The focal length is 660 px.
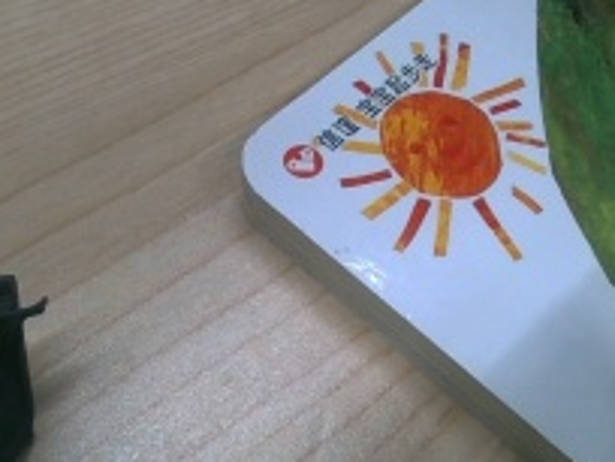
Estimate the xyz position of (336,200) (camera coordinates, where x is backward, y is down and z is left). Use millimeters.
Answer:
(-110, -5, -5)

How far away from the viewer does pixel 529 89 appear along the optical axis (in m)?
0.129

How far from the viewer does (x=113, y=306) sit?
106mm

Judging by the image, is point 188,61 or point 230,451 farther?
point 188,61

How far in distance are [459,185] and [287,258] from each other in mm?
32

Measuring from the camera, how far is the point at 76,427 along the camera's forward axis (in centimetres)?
9.5

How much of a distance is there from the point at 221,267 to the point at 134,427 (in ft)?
0.101

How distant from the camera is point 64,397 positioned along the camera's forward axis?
3.83 inches

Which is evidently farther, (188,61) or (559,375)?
(188,61)

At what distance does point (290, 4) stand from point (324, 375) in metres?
0.086

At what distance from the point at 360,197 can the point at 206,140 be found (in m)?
0.034

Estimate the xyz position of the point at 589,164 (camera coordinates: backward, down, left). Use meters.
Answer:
(-0.121, -0.012, -0.051)

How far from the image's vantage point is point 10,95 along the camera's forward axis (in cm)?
12.5

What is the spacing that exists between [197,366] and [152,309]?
0.041ft

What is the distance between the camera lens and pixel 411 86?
0.125 meters

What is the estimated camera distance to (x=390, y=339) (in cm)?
10.9

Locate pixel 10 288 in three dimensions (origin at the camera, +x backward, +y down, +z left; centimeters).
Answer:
(-7.8, 0.7, 3.6)

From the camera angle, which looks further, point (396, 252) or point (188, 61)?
point (188, 61)

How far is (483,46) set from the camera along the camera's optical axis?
133 millimetres

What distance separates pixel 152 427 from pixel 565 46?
10.8 cm

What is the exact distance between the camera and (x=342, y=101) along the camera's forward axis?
12.1cm
